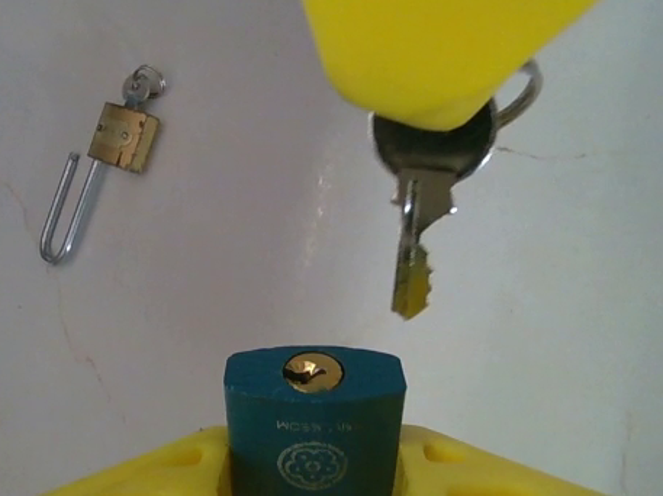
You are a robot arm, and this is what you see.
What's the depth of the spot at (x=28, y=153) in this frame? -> The spot at (x=28, y=153) sits about 28.0 centimetres away.
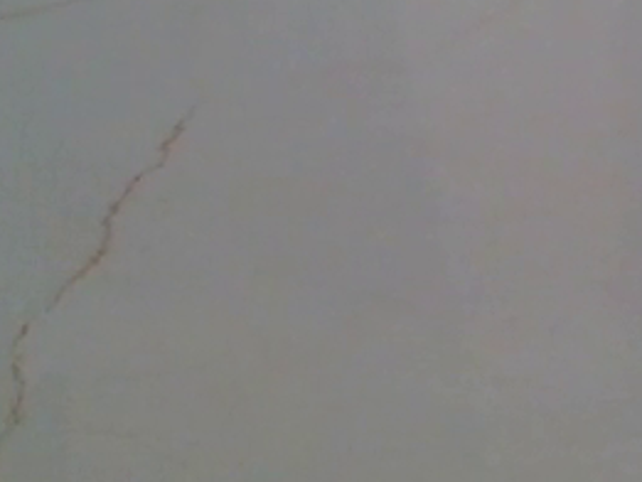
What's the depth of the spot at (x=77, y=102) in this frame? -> The spot at (x=77, y=102) sits about 25.9 centimetres away.
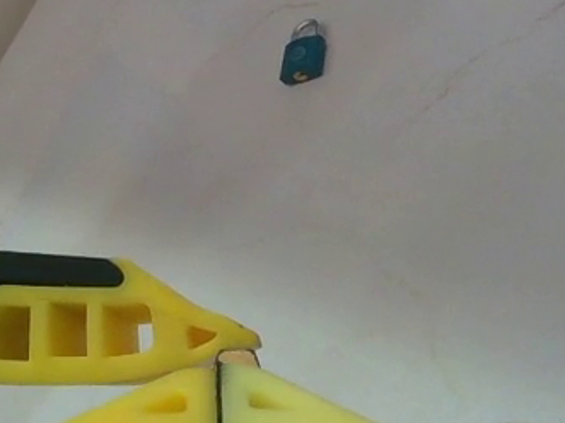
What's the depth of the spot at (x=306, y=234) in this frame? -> The spot at (x=306, y=234) sits about 33.2 centimetres away.
